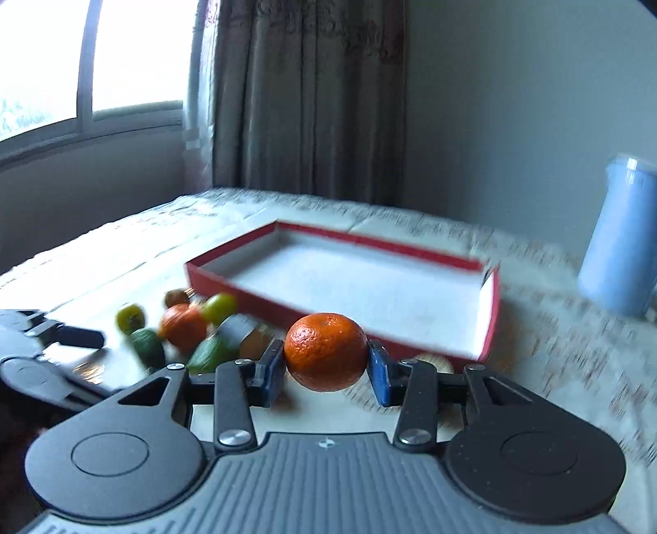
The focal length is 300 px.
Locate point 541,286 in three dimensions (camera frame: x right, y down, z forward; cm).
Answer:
(32.0, 1.8, 37.5)

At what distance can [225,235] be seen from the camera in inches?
19.45

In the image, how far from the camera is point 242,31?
0.68 meters

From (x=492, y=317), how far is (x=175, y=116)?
104.6 cm

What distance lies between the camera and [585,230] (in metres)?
0.78

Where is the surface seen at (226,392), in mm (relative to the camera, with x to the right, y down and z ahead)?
(-27, 32, 76)

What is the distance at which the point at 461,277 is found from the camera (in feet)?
1.19

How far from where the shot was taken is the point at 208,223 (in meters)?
0.55

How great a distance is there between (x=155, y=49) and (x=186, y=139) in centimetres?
38.3

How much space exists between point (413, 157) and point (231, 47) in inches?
35.06

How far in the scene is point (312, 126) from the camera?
3.153 ft

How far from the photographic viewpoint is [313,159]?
102.6 cm

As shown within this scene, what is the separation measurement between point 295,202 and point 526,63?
1004mm

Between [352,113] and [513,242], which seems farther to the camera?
[352,113]

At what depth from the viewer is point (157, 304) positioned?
0.31m

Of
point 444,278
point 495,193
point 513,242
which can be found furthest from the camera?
point 495,193

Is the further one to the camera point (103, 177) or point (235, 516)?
point (103, 177)

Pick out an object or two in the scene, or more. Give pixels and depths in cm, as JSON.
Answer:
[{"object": "red box", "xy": [490, 315], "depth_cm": 26.2}, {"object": "mandarin", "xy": [325, 351], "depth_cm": 11.7}]
